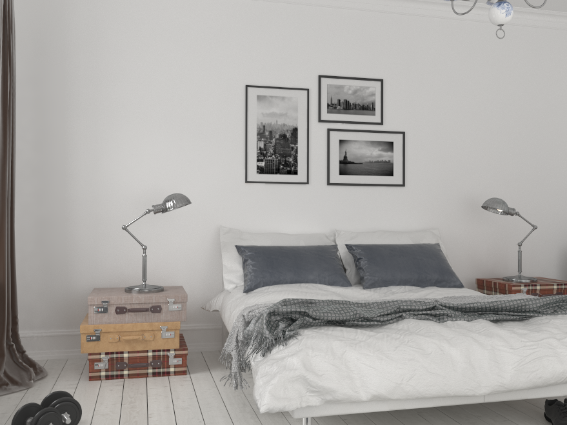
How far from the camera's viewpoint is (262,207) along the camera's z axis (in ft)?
15.6

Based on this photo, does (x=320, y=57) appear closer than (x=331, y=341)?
No

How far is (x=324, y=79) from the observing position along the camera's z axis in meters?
4.90

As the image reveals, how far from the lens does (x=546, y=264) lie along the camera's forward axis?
213 inches

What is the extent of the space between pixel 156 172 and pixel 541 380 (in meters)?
3.12

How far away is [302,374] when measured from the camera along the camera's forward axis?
7.87ft

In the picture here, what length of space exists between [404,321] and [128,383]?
186cm

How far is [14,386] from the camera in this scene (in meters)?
3.55

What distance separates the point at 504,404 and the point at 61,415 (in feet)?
7.93

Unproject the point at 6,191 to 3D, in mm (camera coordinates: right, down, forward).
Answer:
(-1785, -137, 3682)

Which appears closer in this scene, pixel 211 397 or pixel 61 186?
pixel 211 397

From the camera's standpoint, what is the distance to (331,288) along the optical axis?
407 cm

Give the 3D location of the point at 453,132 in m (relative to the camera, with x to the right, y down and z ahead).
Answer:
(1.54, -0.73, 5.20)

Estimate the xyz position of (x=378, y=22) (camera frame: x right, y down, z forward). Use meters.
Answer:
(0.83, -1.67, 5.03)

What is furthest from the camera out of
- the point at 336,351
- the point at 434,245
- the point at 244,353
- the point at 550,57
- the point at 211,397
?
the point at 550,57

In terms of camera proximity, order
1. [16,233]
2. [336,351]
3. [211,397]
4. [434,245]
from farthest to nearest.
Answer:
[434,245] → [16,233] → [211,397] → [336,351]

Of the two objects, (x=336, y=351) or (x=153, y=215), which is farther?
(x=153, y=215)

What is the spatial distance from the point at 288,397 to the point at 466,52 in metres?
4.01

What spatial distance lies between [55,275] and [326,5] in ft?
10.3

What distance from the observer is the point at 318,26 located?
16.1 ft

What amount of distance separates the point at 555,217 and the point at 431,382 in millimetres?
3579

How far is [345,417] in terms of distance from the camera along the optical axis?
308cm

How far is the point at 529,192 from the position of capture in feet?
17.7
